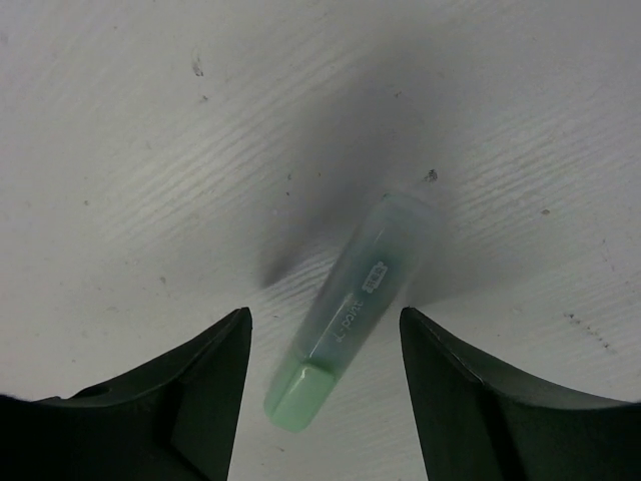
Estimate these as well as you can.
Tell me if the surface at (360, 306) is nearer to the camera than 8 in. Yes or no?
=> yes
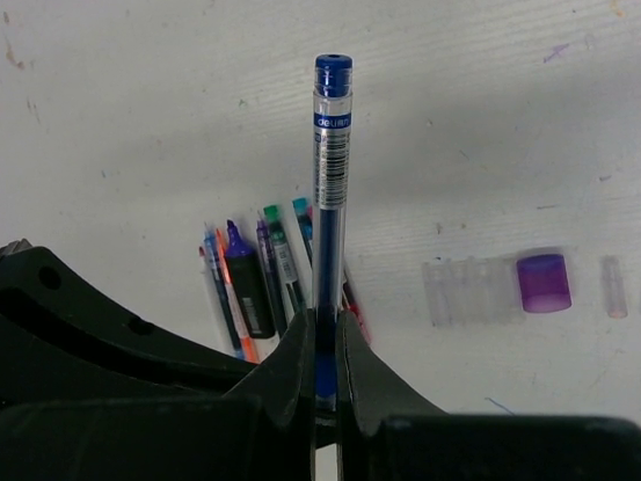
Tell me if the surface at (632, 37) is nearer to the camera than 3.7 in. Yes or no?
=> no
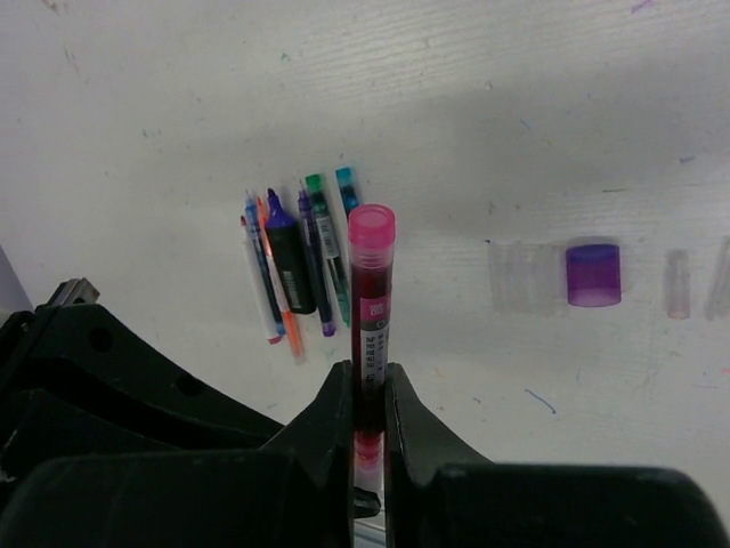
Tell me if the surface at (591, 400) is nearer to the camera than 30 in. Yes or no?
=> yes
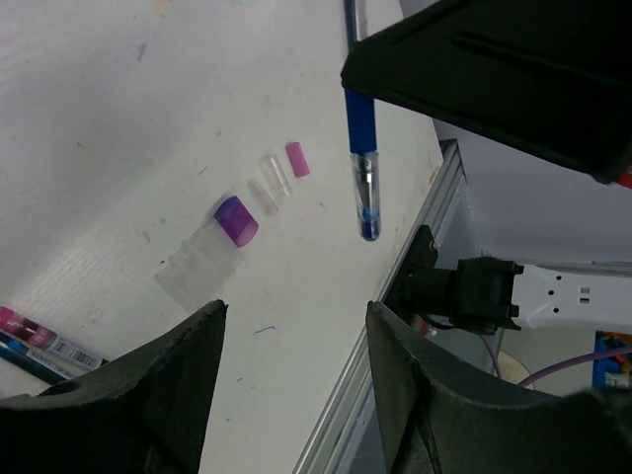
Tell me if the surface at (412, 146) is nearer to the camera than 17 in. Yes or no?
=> no
